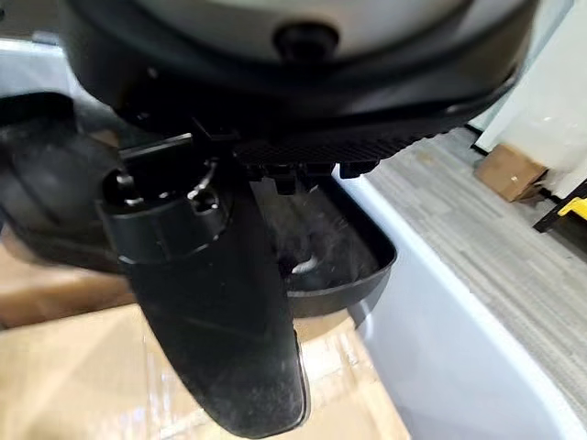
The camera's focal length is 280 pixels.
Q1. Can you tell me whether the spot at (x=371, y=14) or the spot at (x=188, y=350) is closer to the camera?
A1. the spot at (x=371, y=14)

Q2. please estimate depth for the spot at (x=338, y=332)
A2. 25.0 cm

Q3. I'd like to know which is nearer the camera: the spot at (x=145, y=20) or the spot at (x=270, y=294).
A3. the spot at (x=145, y=20)

